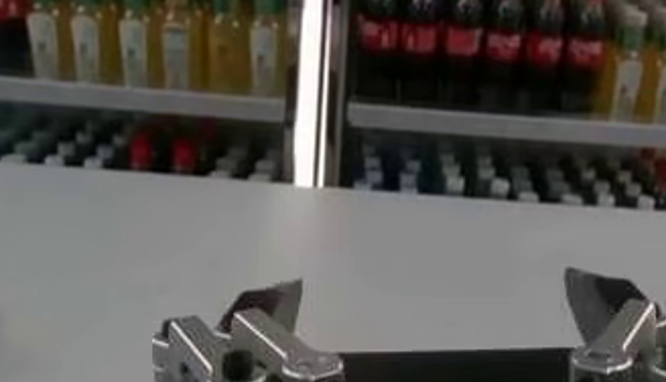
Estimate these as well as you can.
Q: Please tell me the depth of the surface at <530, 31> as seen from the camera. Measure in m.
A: 1.087 metres
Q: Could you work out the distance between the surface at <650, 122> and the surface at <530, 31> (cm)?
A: 27.0 centimetres
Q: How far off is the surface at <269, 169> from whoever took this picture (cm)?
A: 124.6 centimetres
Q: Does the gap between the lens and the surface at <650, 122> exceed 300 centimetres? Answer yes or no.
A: No
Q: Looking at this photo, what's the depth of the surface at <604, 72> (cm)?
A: 110.6 centimetres
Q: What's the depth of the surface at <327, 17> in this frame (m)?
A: 0.990 metres
